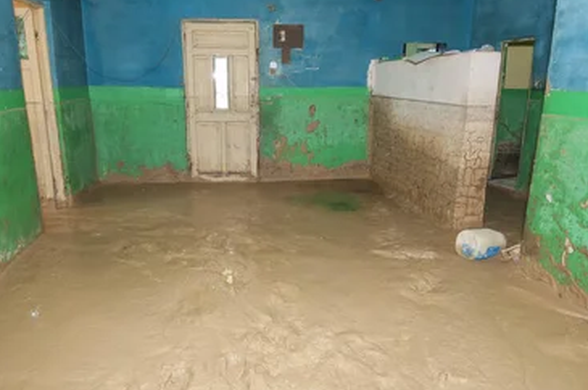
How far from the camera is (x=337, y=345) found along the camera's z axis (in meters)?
2.55

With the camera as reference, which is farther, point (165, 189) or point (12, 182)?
point (165, 189)

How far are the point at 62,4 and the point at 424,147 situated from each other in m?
4.47

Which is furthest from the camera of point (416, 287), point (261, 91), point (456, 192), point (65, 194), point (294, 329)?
point (261, 91)

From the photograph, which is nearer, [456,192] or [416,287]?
[416,287]

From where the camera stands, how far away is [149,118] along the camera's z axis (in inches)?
250

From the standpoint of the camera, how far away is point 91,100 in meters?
6.22

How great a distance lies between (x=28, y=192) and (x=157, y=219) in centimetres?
125

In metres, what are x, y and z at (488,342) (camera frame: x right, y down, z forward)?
(1.12, 0.85, 2.65)

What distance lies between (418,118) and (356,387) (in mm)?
3678

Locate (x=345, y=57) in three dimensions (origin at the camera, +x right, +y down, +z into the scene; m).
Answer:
(0.74, -2.00, 6.64)

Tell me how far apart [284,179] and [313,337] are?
4343 mm

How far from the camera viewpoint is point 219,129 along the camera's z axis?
6535 mm

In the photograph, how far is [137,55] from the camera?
6.15 meters

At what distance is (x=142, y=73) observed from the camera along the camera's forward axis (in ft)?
20.4

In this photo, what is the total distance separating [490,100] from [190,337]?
331cm

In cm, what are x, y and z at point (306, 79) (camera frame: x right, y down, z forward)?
(18, -167, 659)

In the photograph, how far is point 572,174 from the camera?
318cm

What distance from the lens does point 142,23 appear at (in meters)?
6.07

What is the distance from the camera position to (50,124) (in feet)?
16.7

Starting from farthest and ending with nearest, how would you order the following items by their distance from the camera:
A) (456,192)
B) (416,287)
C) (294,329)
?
(456,192), (416,287), (294,329)

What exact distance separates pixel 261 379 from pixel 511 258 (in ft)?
8.43
